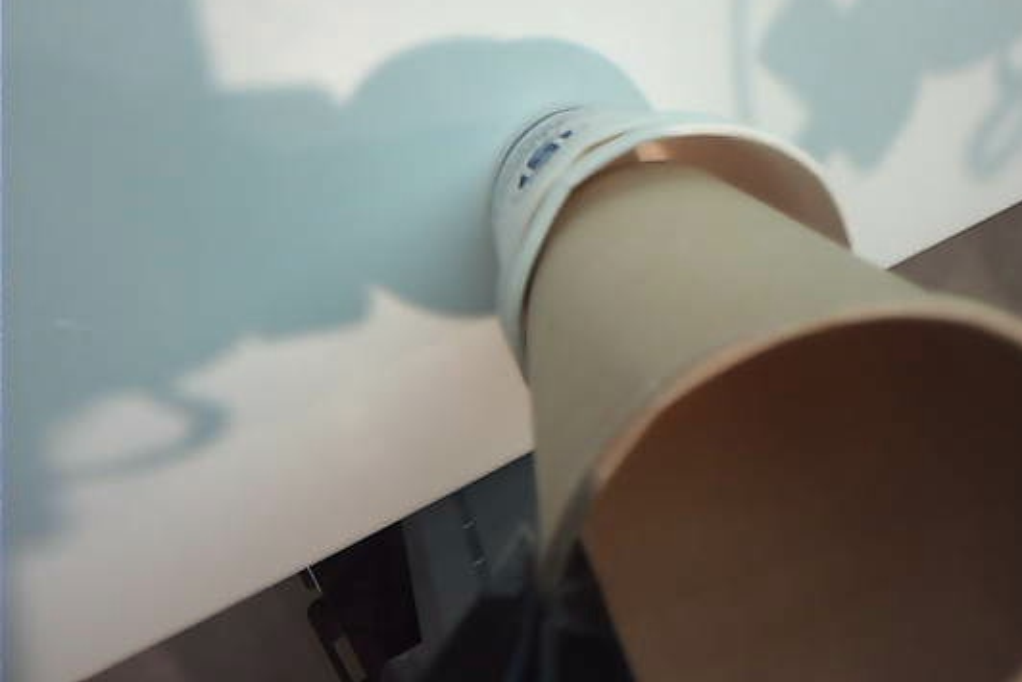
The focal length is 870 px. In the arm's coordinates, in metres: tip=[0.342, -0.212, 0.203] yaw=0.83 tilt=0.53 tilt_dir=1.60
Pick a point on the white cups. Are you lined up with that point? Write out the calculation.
White cups: pixel (546, 177)
Going straight down, the gripper lands at: (371, 271)
Gap right in the image ≈ 0.028 m
Gap up in the image ≈ 0.034 m
Image right, in the arm's axes = (cos(yaw), sin(yaw)) = (cos(0.83), sin(0.83)) = (0.675, 0.738)
Image up, in the arm's axes = (-sin(yaw), cos(yaw)) = (-0.738, 0.675)
Move = gap right × image right + gap up × image up = 0.028 × (0.675, 0.738) + 0.034 × (-0.738, 0.675) = (-0.006, 0.044) m
Target = tip + move = (0.342, -0.212) + (-0.006, 0.044) = (0.336, -0.168) m
Distance to move = √((-0.006)² + 0.044²) = 0.044 m
Lined up (within 0.02 m)? 0.044 ≥ 0.02, so no
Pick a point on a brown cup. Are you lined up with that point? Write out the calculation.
Brown cup: pixel (769, 415)
Going straight down, the gripper lands at: (371, 271)
Gap right in the image ≈ 0.058 m
Gap up in the image ≈ -0.007 m
Image right, in the arm's axes = (cos(yaw), sin(yaw)) = (cos(0.83), sin(0.83)) = (0.675, 0.738)
Image up, in the arm's axes = (-sin(yaw), cos(yaw)) = (-0.738, 0.675)
Move = gap right × image right + gap up × image up = 0.058 × (0.675, 0.738) + (-0.007) × (-0.738, 0.675) = (0.044, 0.038) m
Target = tip + move = (0.342, -0.212) + (0.044, 0.038) = (0.386, -0.174) m
Distance to move = √(0.044² + 0.038²) = 0.058 m
Lined up (within 0.02 m)? 0.058 ≥ 0.02, so no
